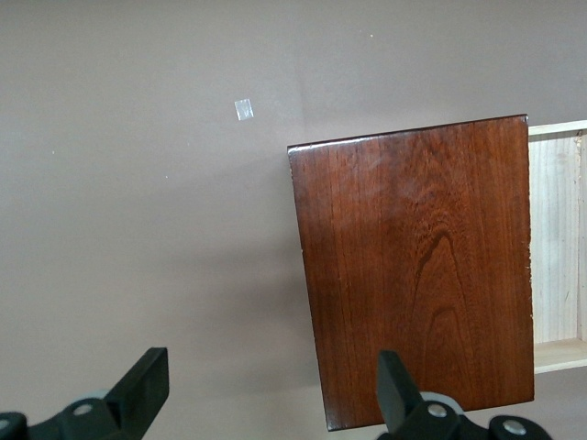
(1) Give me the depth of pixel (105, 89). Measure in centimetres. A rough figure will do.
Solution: about 55 centimeters
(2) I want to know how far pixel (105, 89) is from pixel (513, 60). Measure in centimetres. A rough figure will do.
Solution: about 64 centimeters
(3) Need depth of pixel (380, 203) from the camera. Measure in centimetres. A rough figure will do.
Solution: about 38 centimeters
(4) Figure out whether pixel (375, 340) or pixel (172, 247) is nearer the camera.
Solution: pixel (375, 340)
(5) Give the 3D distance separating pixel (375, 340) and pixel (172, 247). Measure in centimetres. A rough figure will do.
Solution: about 37 centimeters
